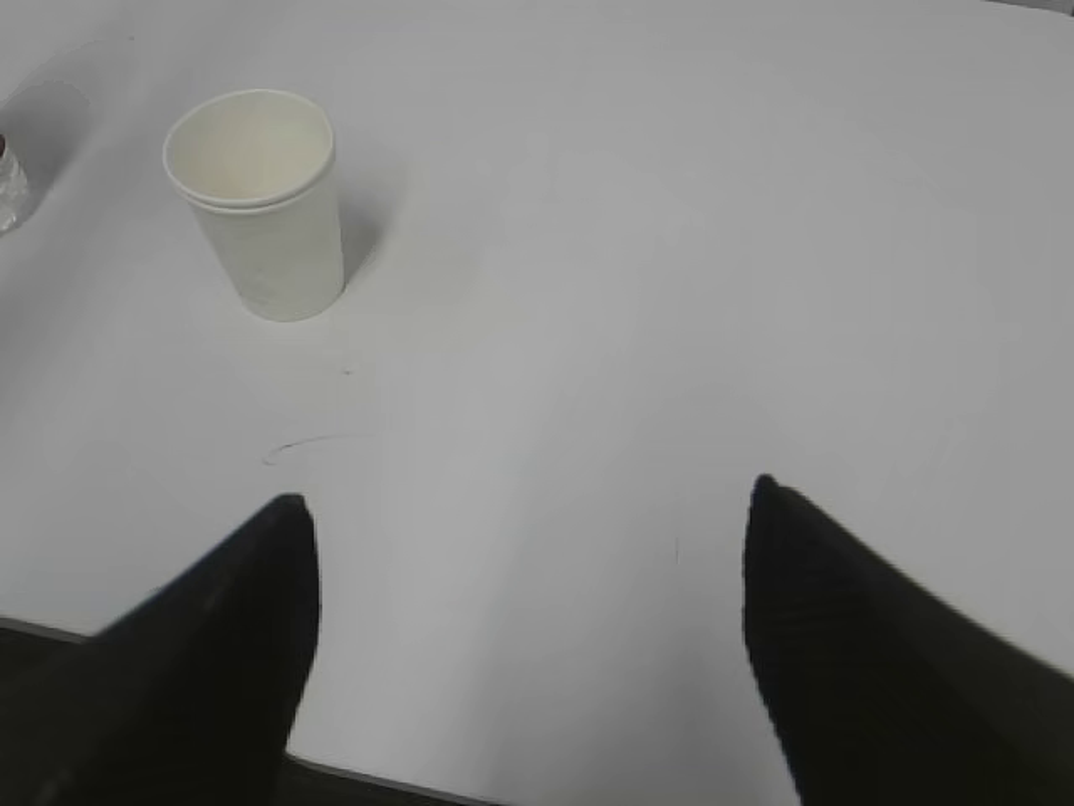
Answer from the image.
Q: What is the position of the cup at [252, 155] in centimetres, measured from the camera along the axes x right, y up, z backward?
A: (-13.5, 10.2, -38.8)
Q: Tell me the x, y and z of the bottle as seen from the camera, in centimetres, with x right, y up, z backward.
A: (-28.1, 10.2, -44.2)
